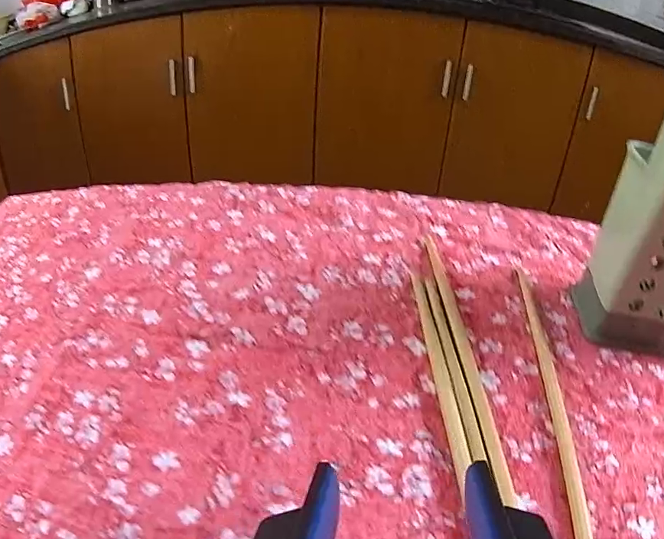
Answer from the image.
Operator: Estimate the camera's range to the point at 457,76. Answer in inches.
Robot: Around 48.3in
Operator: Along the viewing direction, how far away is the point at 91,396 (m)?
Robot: Around 0.202m
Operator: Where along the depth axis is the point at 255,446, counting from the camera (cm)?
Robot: Around 18.3cm
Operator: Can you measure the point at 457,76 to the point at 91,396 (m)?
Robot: Around 1.278m
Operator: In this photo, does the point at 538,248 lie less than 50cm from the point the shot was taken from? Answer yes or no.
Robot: Yes
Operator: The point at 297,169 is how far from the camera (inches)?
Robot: Around 56.3in
